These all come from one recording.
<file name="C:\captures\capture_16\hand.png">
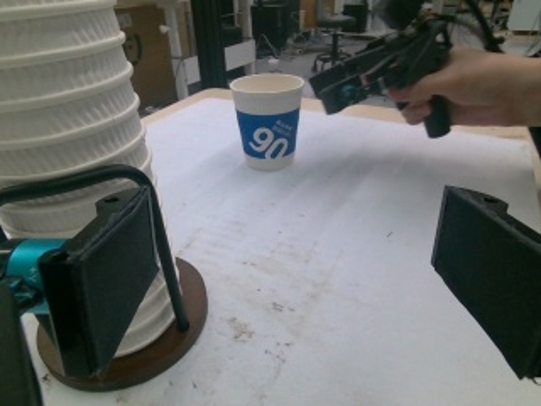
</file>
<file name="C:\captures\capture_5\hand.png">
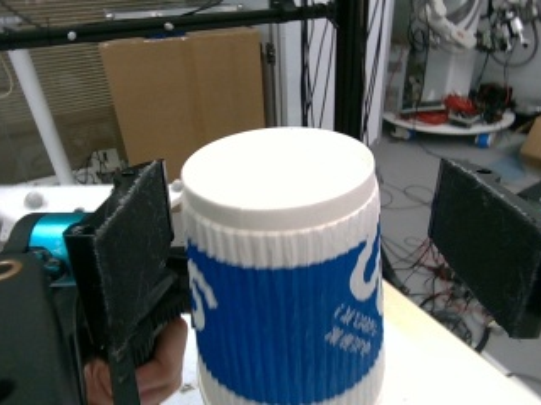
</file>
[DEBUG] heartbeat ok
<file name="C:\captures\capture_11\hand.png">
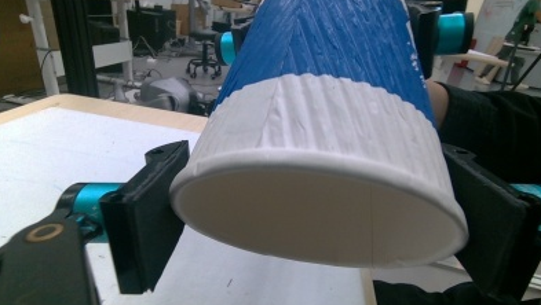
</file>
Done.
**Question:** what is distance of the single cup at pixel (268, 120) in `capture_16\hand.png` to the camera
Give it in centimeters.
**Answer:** roughly 37.8 cm

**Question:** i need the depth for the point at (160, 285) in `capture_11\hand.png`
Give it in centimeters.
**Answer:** roughly 23.4 cm

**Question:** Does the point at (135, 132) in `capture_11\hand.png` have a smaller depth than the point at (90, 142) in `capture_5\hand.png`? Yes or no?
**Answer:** yes

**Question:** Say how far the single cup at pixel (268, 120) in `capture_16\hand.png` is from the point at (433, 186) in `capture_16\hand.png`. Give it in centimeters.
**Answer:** roughly 18.3 cm

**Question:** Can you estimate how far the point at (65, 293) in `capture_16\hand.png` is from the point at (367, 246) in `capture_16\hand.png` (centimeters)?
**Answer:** roughly 26.4 cm

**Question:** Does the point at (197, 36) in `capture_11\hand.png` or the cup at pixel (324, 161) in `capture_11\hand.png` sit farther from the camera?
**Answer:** the point at (197, 36) in `capture_11\hand.png`

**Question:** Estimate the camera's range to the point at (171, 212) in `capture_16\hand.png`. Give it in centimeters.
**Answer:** roughly 35.1 cm

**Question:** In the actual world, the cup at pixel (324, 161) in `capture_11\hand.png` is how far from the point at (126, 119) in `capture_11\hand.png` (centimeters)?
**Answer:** roughly 51.2 cm

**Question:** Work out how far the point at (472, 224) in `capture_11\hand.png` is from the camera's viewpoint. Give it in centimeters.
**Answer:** roughly 7.6 cm

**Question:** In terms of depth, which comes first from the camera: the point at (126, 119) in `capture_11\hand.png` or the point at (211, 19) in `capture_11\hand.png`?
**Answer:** the point at (126, 119) in `capture_11\hand.png`

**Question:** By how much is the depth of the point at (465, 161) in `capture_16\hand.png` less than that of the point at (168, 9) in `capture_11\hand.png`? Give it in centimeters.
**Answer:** 339.0 cm

